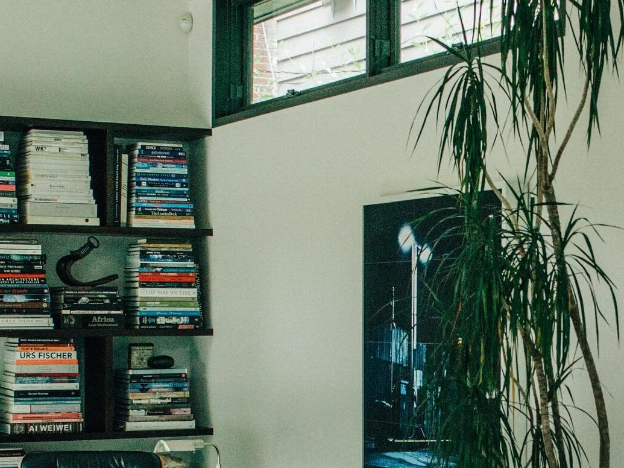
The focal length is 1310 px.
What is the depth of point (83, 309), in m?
6.406
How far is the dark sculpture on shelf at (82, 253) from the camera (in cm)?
646.1
